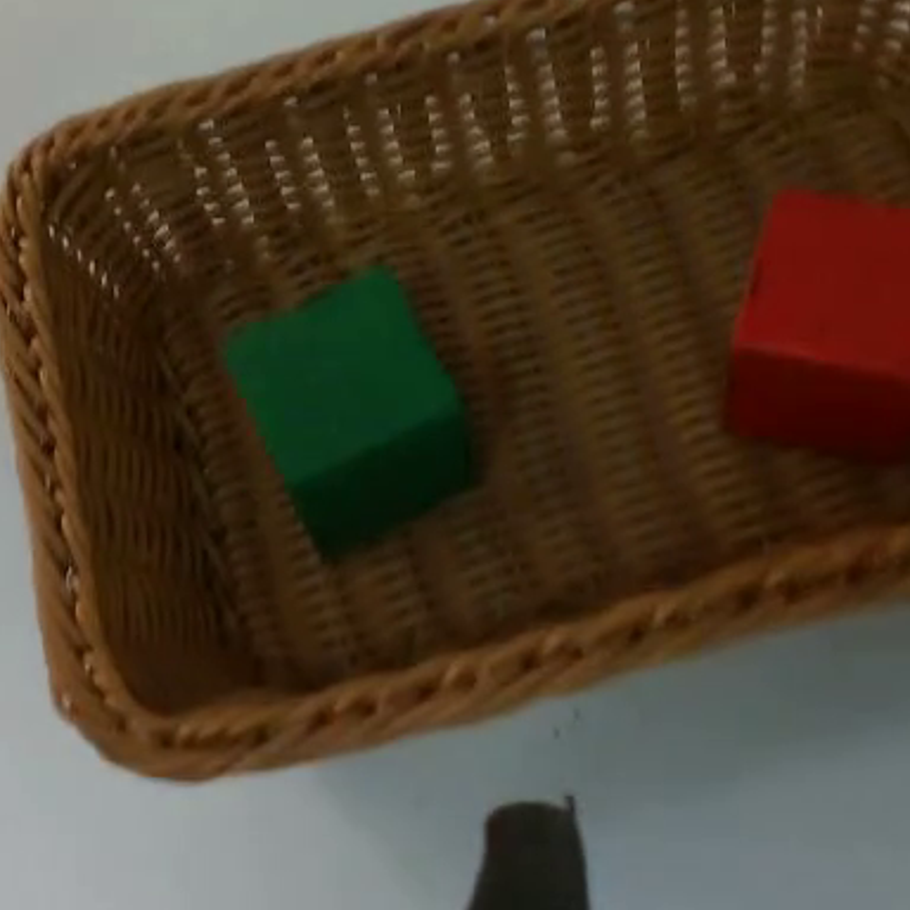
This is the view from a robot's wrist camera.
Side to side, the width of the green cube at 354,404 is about 0.047 m.
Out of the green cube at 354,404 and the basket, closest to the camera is the green cube.
